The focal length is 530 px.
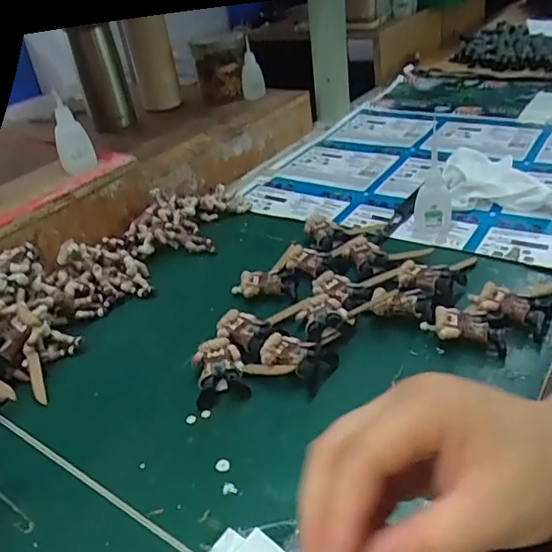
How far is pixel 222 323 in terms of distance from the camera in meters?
0.433

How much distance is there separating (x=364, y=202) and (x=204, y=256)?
0.640ft

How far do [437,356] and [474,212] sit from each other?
0.227m

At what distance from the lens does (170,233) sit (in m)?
0.564

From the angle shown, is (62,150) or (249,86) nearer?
(62,150)

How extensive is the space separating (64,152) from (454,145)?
1.599 feet

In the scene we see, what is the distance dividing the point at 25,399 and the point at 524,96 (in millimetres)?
811

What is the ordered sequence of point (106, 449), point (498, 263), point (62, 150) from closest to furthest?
point (106, 449) < point (498, 263) < point (62, 150)

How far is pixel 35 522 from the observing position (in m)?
0.325

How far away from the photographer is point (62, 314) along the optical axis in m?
0.482

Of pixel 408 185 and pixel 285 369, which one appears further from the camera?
pixel 408 185

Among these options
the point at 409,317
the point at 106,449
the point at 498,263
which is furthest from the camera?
the point at 498,263

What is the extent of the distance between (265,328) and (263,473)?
0.397ft

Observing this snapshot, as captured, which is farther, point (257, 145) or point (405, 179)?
point (257, 145)

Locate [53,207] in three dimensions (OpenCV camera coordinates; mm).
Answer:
(-212, -65, 505)

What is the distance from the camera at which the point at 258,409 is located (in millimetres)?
378

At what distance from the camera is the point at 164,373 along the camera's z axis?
1.388ft

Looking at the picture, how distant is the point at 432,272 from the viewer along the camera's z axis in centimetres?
44.9

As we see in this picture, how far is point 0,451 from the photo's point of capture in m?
0.373

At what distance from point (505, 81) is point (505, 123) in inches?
9.52

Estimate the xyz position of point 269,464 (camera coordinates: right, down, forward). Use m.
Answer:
(-0.004, 0.121, 0.341)

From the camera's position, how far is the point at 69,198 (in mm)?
518

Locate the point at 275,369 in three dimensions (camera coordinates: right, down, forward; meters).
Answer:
(0.000, 0.069, 0.389)
